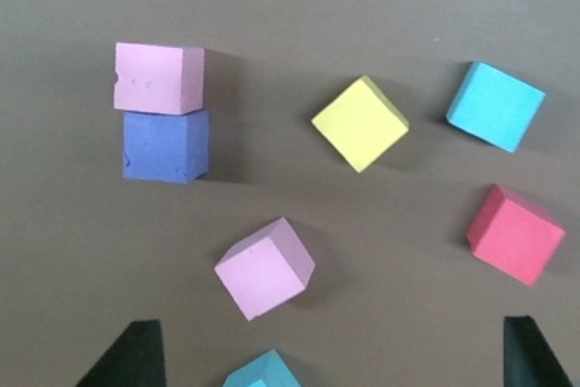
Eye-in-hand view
Q1. If a tool sweeps the yellow block @ 361,123 rightward in the camera image, does the yellow block @ 361,123 get closer to the pink cube @ 157,78?
A1. No.

Q2. To look directly at the pink cube @ 157,78, should a person facing the camera head-on turn left or right?
A2. Right.

Q3. Ranked by vertical place in the image, with rank 1 nearest the top edge, which of the pink cube @ 157,78 or the pink block @ 268,268 has the higher-numbered rank?
A3. The pink block.

Q4. Suppose wrapping paper unrolled sideways across the frame reached the pink block @ 268,268 first and the yellow block @ 361,123 second. Which edge, left or right, did it start at?
A4. Left.

Q5. Suppose a haze effect is added that grows stronger toward the top of the picture; which of the yellow block @ 361,123 or the pink block @ 268,268 looks hazier?
A5. The yellow block.

